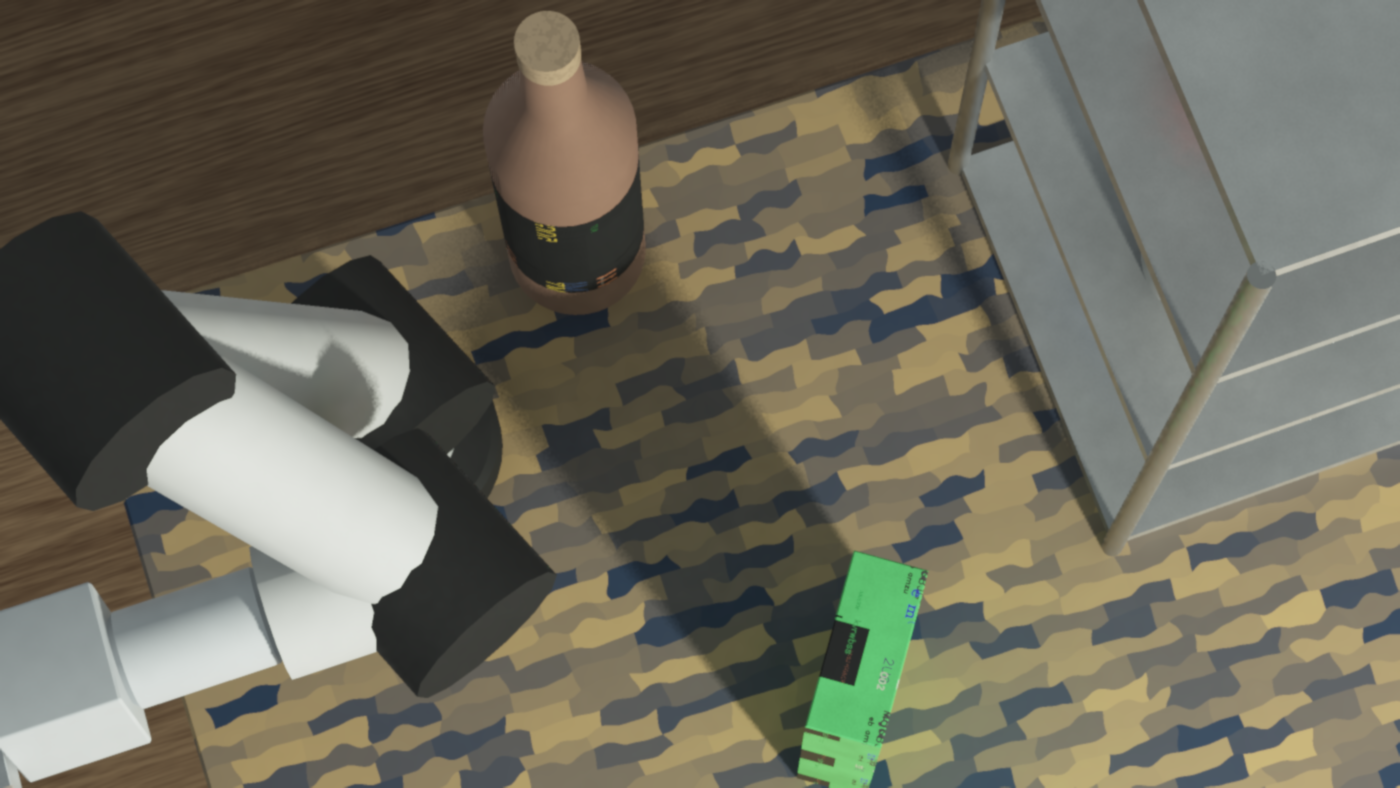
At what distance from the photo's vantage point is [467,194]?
2.45 m

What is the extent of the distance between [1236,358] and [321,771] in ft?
1.82

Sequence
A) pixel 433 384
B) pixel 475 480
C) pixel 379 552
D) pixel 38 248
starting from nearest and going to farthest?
pixel 38 248, pixel 379 552, pixel 433 384, pixel 475 480

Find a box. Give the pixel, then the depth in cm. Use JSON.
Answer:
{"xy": [860, 672], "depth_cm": 145.5}

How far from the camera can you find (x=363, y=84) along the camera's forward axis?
97.46 inches

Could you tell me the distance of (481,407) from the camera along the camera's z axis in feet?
5.00

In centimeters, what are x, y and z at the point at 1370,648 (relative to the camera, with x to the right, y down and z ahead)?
(35.7, 13.5, 162.3)

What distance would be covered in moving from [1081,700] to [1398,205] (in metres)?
0.49

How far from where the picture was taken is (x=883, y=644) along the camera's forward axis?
1.46m

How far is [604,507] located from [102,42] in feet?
3.31

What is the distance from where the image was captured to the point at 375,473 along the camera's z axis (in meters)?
1.30

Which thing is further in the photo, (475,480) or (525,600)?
(475,480)

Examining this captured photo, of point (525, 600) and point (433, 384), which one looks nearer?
point (525, 600)

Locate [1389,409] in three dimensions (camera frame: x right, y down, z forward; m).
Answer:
(0.372, 0.008, 1.649)

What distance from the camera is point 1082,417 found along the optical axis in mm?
1649

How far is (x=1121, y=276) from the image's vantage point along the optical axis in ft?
4.95

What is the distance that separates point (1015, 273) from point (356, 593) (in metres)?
0.50

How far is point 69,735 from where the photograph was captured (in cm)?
132.6
